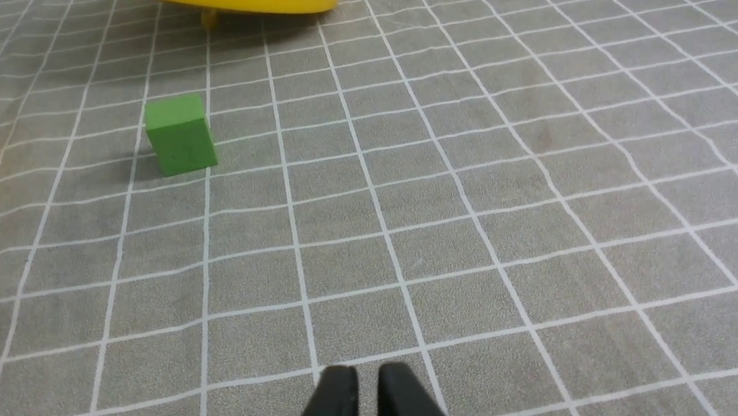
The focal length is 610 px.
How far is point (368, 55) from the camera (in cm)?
49.3
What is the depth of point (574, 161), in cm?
35.9
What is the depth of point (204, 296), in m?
0.31
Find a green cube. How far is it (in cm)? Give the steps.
Position in the image: (176, 125)
Edges: (169, 98), (188, 171)
Apparent size = √((188 - 169)² + (171 - 98)²) = 75 px
Real size ≈ 4.9 cm
Depth = focal length · real size / apparent size = 610 · 4.9 / 75 = 39.9 cm
